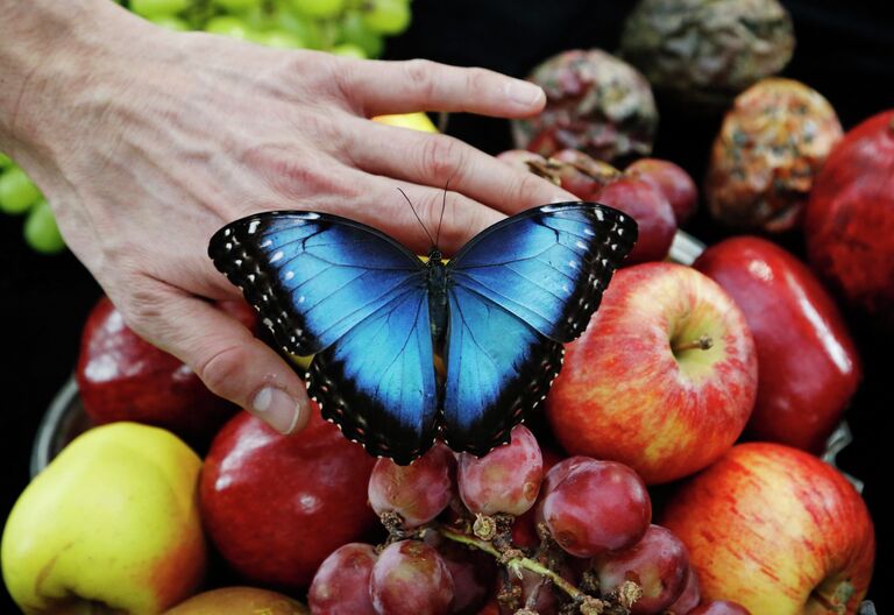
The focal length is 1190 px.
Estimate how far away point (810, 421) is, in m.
0.391
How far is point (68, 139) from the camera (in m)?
0.375
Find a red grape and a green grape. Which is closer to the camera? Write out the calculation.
Red grape: at (596, 507), depth ≈ 29.2 cm
Green grape: at (43, 230), depth ≈ 52.9 cm
Comparison: 29.2 < 52.9
Closer to the camera: red grape
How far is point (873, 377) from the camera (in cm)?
43.9
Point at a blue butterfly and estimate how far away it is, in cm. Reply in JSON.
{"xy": [425, 315], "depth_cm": 30.6}
